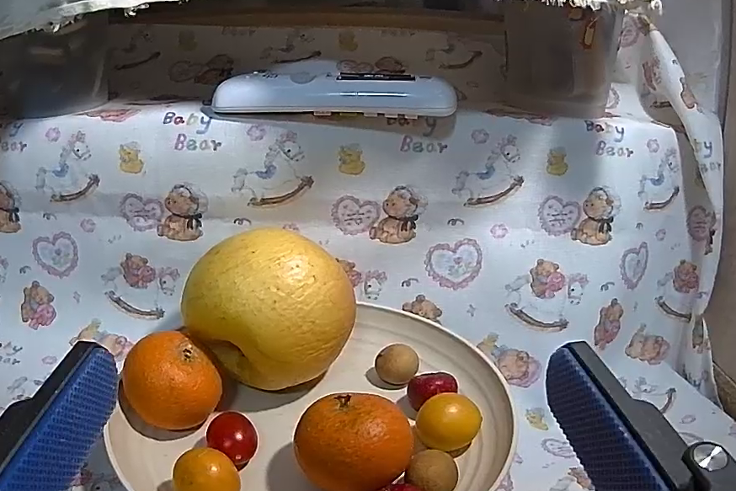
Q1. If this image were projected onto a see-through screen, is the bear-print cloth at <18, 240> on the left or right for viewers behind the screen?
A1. Right.

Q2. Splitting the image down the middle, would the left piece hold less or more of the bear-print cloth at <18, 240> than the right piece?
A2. More.

